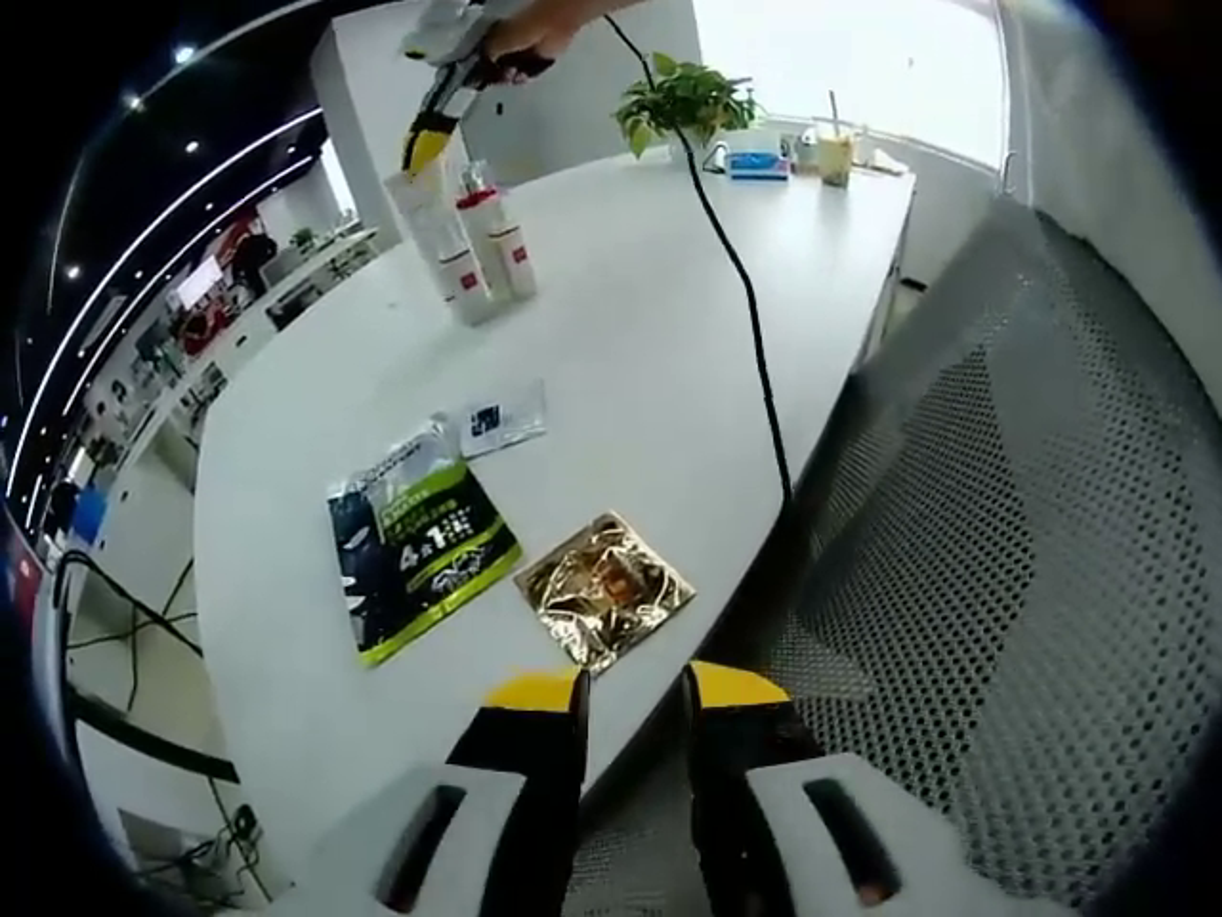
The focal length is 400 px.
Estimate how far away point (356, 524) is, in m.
0.229
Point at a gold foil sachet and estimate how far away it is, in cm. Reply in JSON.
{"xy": [606, 591], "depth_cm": 18.0}
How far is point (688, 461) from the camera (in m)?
0.220
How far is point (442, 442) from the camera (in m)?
0.262
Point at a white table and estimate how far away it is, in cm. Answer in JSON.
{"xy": [631, 325], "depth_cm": 31.7}
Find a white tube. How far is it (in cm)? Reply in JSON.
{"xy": [424, 214], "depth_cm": 28.8}
